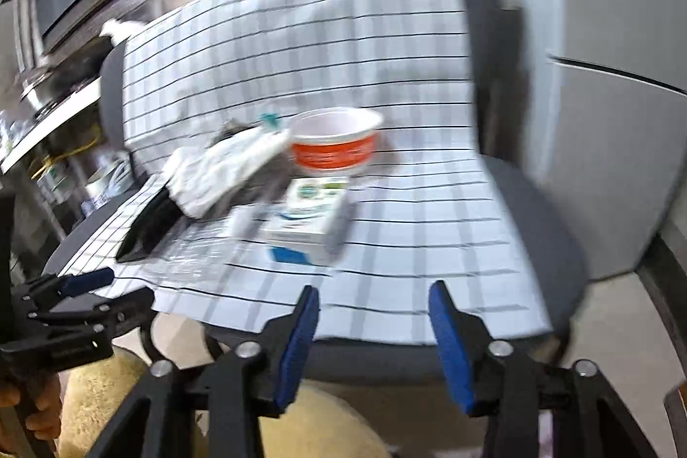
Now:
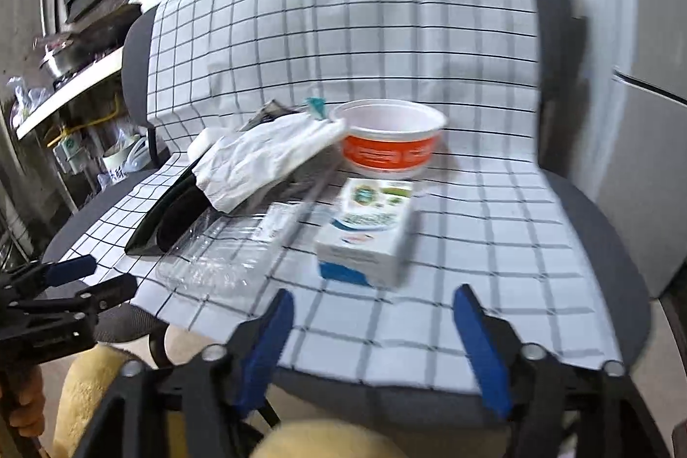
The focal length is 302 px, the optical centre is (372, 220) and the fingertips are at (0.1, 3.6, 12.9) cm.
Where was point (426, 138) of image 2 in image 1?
[362, 138]
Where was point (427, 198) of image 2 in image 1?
[366, 190]
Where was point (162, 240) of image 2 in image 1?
[146, 246]
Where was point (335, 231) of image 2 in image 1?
[279, 221]
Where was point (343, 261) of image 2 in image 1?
[285, 244]
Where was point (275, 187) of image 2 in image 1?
[236, 193]
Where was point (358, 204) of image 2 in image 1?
[301, 200]
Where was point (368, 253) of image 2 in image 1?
[303, 234]
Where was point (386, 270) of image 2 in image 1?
[321, 248]
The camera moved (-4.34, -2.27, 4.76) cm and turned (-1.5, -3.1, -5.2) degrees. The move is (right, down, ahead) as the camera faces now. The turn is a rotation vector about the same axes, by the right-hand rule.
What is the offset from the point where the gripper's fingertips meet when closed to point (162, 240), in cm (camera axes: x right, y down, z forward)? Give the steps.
Same point in image 1: (146, 246)
Lens distortion: too large to triangulate
Estimated depth: about 24.8 cm
Right of the camera: about -20.9 cm
Down from the camera: about 2.0 cm
Offset = (right, down, depth) - fingertips = (-20.9, 2.0, 24.8) - (0.1, 3.6, 12.9) = (-21.0, -1.6, 11.9) cm
If I closed now, would that point be between the fingertips? no
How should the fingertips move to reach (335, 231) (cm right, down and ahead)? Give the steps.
Same point in image 1: (279, 221)
Lens distortion: small
With the camera's turn undone = (279, 221) rotated by (1.5, 3.1, 5.2) degrees = (297, 206)
Disparity in x = 297 - 335 = -38 px
Pixels from centre = 297 - 372 = -75 px
Depth = (focal length * move right - pixels from centre * move ahead) / disparity = (302 * (-4.34) - (-75) * 4.76) / (-38) = (-1310.68 - (-357)) / (-38) = -953.68 / (-38) = 25.1 cm
Right of the camera = (x - centre x) * depth / focal length = (335 - 372) * 25.1 / 302 = -3.1 cm
Down from the camera = (y - centre y) * depth / focal length = (231 - 220) * 25.1 / 302 = 0.9 cm
Offset = (right, down, depth) - fingertips = (-3.1, 0.9, 25.1) - (0.1, 3.6, 12.9) = (-3.2, -2.7, 12.2) cm
If I closed now, would that point be between the fingertips? no
